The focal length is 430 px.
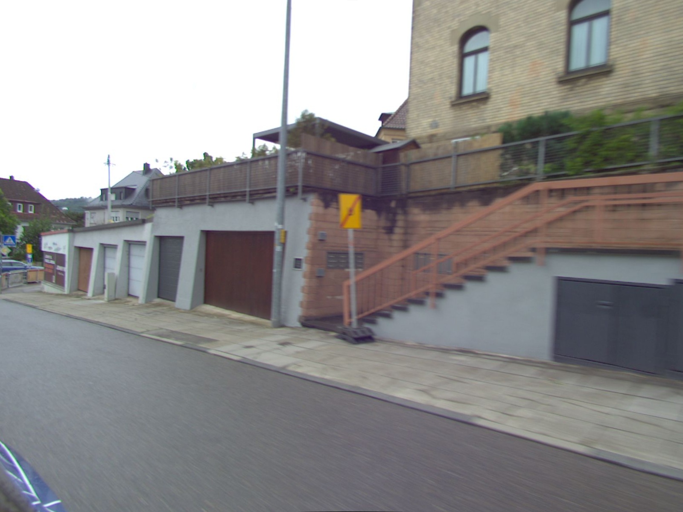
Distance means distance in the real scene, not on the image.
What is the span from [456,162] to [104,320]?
10.3 m

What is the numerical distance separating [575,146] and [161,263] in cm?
1356

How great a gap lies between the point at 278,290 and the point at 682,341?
319 inches

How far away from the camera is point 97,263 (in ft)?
65.3

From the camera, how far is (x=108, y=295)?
19738 mm

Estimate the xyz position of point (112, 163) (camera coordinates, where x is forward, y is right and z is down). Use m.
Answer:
(33.76, -17.86, -7.00)

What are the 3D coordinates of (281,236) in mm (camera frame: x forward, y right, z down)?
(9617, -1332, -435)

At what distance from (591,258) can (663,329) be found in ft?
3.64

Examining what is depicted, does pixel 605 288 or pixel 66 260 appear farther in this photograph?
pixel 66 260

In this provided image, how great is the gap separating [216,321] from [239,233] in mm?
2452

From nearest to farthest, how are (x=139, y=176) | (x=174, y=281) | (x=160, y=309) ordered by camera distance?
(x=160, y=309) < (x=174, y=281) < (x=139, y=176)

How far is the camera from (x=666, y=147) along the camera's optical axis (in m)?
7.22

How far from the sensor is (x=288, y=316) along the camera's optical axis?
982cm

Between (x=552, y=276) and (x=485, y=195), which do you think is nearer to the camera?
(x=552, y=276)

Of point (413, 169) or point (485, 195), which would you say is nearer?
point (485, 195)

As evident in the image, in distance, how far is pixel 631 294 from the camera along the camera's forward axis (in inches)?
201

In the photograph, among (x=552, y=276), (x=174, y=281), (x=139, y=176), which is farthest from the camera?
(x=139, y=176)

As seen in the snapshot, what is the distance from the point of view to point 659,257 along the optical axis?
16.1ft

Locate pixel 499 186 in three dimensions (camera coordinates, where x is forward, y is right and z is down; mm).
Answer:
(9040, 3394, -1461)

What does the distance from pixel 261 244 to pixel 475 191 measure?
5.53 m

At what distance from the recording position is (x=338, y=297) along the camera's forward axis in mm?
10081

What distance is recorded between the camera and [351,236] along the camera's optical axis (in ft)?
33.6

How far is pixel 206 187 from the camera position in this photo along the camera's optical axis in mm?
12851
